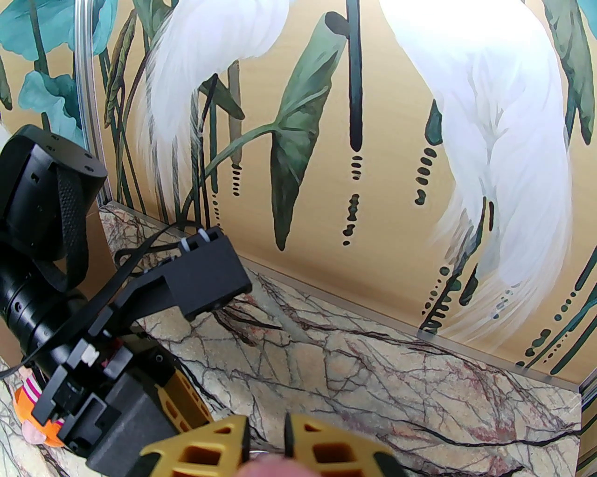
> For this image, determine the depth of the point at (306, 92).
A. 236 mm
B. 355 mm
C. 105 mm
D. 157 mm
B.
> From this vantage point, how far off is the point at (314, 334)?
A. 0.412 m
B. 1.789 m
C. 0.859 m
A.
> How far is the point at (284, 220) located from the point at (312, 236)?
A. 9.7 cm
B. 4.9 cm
B.
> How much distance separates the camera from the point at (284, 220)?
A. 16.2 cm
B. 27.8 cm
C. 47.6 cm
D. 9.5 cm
C.
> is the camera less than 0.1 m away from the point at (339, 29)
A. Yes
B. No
B.
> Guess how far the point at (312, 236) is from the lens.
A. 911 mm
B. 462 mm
B.
